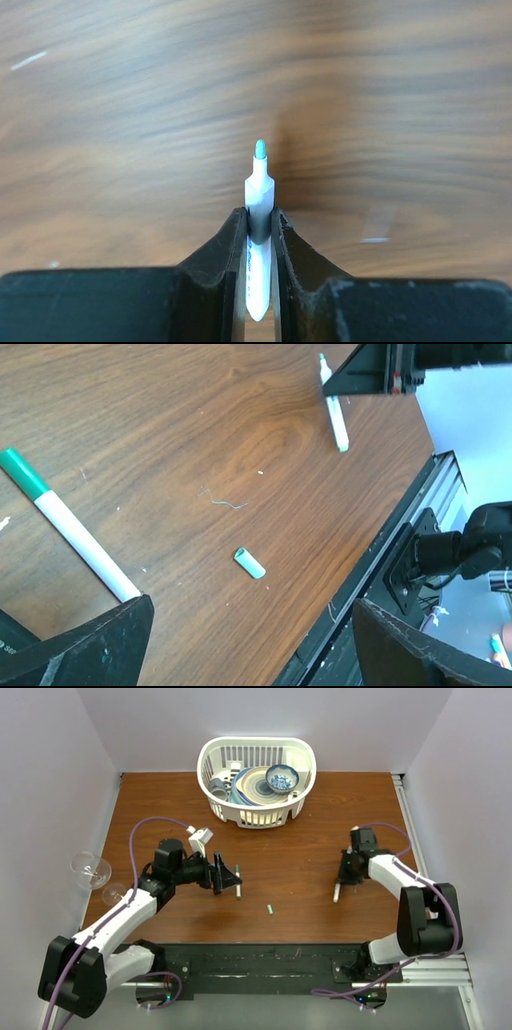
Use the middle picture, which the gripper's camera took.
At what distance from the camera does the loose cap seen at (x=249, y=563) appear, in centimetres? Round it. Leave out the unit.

32

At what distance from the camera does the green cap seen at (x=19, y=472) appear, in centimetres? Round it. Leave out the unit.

21

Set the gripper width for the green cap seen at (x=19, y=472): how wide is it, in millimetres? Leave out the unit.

14

